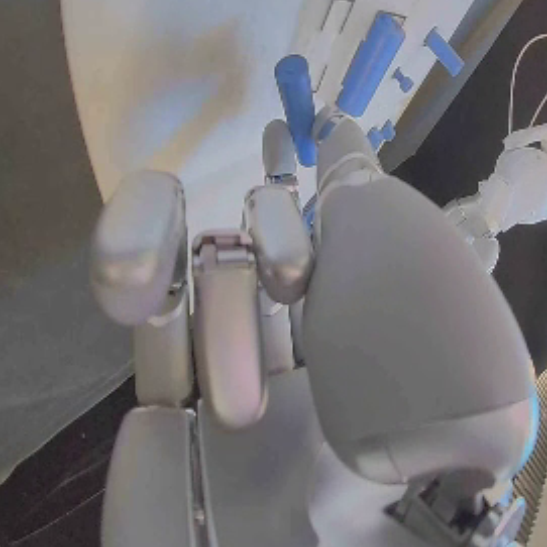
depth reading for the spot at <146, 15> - 7.5 centimeters
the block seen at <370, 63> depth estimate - 13.8 centimeters
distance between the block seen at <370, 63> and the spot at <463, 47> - 33.8 centimeters
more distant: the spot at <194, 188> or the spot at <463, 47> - the spot at <463, 47>
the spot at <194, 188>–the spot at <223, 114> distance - 5.0 centimeters
